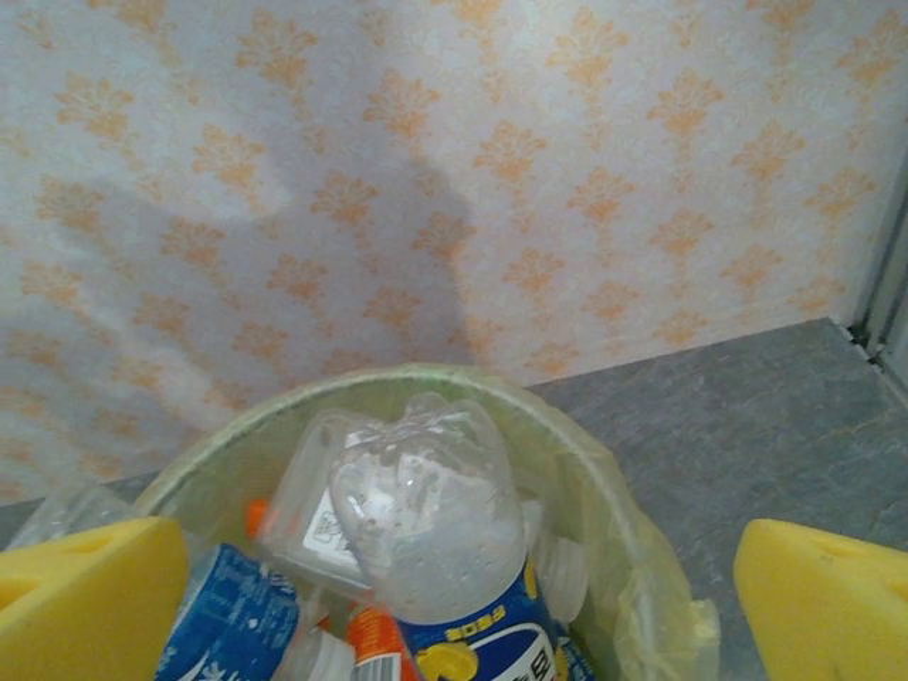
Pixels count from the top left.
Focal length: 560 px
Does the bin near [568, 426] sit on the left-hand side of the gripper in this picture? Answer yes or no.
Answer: No
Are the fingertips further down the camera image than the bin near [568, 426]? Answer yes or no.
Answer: Yes
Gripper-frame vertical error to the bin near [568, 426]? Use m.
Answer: 0.080 m down
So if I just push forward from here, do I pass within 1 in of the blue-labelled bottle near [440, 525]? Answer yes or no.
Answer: No
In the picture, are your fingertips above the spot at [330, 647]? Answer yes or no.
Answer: Yes
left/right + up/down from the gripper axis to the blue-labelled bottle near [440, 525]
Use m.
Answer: 0.007 m to the left, then 0.062 m down
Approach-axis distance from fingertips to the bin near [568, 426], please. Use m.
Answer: 0.148 m
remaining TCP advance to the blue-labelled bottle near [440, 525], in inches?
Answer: 2.6 in
